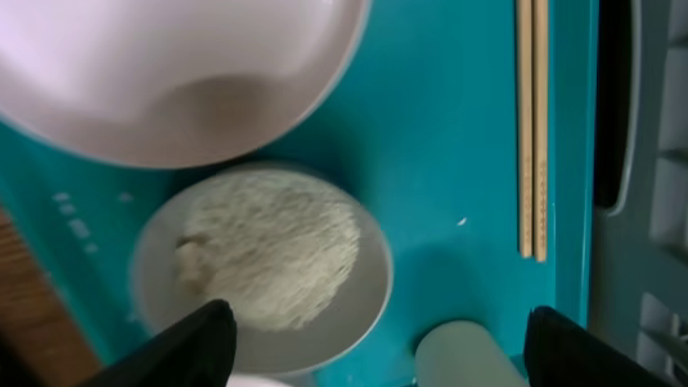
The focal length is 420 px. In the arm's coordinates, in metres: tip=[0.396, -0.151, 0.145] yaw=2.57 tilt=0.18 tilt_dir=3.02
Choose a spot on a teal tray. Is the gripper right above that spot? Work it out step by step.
Teal tray: pixel (408, 136)
Going straight down, the gripper lands at: (337, 140)
Gap right in the image ≈ 0.039 m
Gap up in the image ≈ 0.001 m
Image right, in the arm's axes = (cos(yaw), sin(yaw)) = (cos(2.57), sin(2.57)) = (-0.841, 0.541)
Image up, in the arm's axes = (-sin(yaw), cos(yaw)) = (-0.541, -0.841)
Move = gap right * image right + gap up * image up = 0.039 * (-0.841, 0.541) + 0.001 * (-0.541, -0.841) = (-0.033, 0.020) m
New position = tip + move = (0.396, -0.151) + (-0.033, 0.020) = (0.363, -0.131) m
Length of the move = sqrt((-0.033)^2 + 0.020^2) = 0.039 m
Lined up (within 0.02 m)? 0.039 >= 0.02, so no
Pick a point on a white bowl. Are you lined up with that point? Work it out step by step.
White bowl: pixel (162, 49)
Going straight down, the gripper lands at: (337, 140)
Gap right in the image ≈ -0.081 m
Gap up in the image ≈ 0.048 m
Image right, in the arm's axes = (cos(yaw), sin(yaw)) = (cos(2.57), sin(2.57)) = (-0.841, 0.541)
Image up, in the arm's axes = (-sin(yaw), cos(yaw)) = (-0.541, -0.841)
Move = gap right * image right + gap up * image up = -0.081 * (-0.841, 0.541) + 0.048 * (-0.541, -0.841) = (0.042, -0.084) m
New position = tip + move = (0.396, -0.151) + (0.042, -0.084) = (0.438, -0.235) m
Length of the move = sqrt(0.042^2 + (-0.084)^2) = 0.094 m
Lined up (within 0.02 m)? 0.094 >= 0.02, so no
